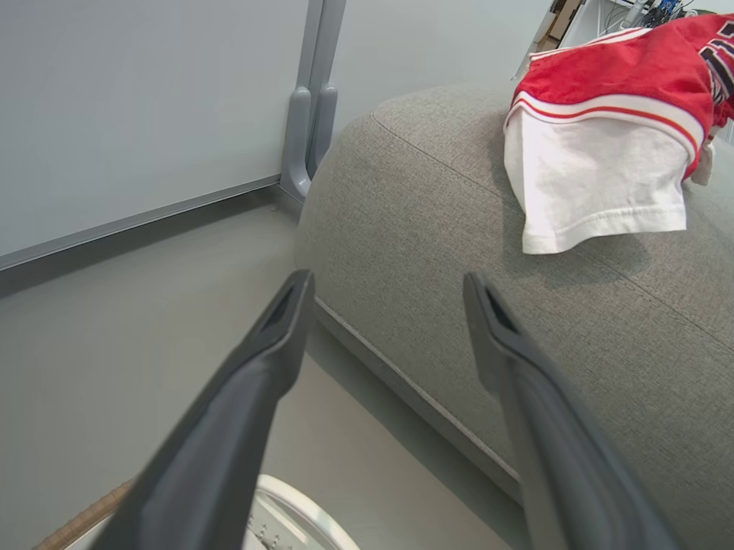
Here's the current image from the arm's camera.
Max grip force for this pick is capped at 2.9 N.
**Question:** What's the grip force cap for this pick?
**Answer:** 2.9 N

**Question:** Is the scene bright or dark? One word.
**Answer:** Bright

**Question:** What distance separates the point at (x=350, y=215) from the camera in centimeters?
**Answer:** about 36.3 cm

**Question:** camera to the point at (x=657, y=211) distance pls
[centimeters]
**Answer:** about 23.1 cm

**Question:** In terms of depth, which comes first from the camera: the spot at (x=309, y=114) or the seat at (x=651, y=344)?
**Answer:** the seat

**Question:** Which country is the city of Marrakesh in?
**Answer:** Morocco

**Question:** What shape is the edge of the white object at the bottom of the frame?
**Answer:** curved, like an arc

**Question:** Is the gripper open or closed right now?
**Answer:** The gripper is open, with a clear gap between its fingers.

